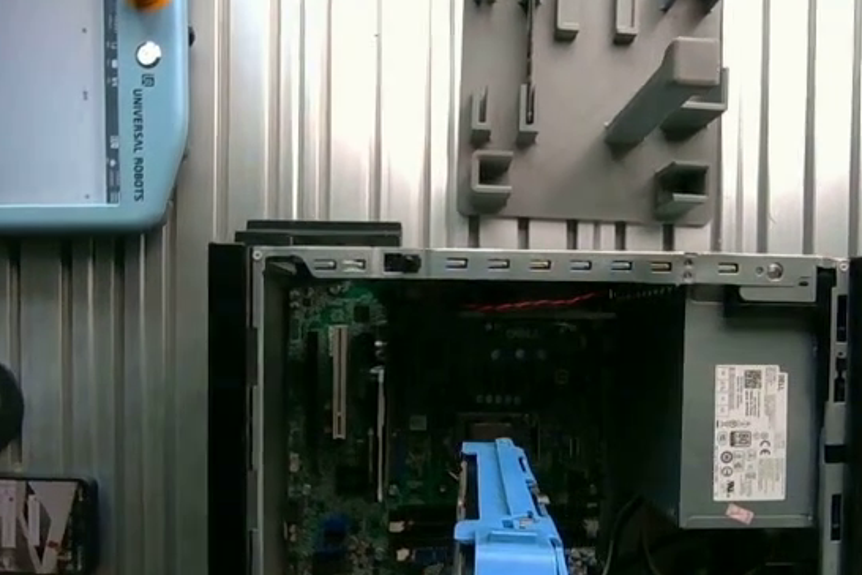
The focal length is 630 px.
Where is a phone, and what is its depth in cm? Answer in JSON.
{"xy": [29, 526], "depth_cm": 47.2}
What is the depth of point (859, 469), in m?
0.343
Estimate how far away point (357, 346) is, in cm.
47.5
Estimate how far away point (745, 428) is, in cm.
35.3
